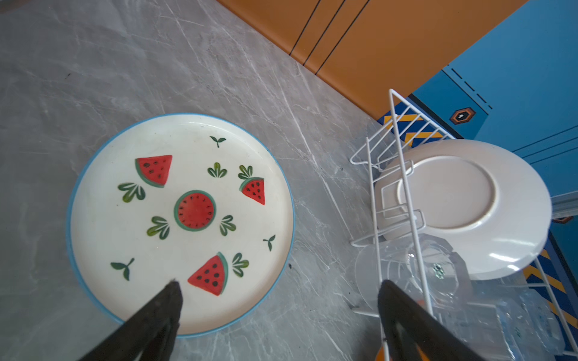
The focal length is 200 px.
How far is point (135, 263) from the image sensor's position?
0.17 metres

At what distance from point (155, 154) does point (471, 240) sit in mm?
385

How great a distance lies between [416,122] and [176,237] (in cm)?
58.3

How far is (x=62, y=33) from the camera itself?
22.6 cm

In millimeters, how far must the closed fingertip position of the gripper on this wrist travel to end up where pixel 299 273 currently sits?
169

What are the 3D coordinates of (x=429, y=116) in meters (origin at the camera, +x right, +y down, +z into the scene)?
(0.364, -0.141, 0.500)

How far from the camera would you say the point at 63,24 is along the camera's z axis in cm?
23.1

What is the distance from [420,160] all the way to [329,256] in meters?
0.21

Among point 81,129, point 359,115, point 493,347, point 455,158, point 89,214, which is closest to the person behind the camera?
point 89,214

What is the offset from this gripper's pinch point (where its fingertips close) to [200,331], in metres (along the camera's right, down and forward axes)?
(-0.068, 0.073, 0.080)

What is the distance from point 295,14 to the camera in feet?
1.32

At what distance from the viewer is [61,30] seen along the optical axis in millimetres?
227

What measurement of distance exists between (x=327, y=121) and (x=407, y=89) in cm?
22.3

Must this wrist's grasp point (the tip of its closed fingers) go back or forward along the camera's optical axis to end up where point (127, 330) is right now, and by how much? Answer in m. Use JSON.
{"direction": "back", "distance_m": 0.030}

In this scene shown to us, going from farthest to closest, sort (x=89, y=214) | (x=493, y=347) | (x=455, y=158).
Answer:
1. (x=455, y=158)
2. (x=493, y=347)
3. (x=89, y=214)

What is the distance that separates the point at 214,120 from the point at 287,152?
4.64 inches

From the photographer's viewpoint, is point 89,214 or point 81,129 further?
point 81,129

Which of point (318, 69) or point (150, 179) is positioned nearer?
point (150, 179)

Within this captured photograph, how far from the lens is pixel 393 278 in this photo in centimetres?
22.8

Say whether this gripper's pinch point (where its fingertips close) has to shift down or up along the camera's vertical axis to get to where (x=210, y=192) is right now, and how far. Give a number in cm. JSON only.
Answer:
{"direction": "up", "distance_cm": 3.5}

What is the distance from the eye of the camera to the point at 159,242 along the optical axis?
7.37 inches

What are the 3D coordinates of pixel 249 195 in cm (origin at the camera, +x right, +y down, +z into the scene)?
(-4.0, 2.1, 24.9)

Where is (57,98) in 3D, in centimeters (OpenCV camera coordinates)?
(-22.3, -7.3, 20.0)

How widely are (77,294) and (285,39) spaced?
493mm

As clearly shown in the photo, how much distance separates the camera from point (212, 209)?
0.729ft

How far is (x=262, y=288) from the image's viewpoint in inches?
8.25
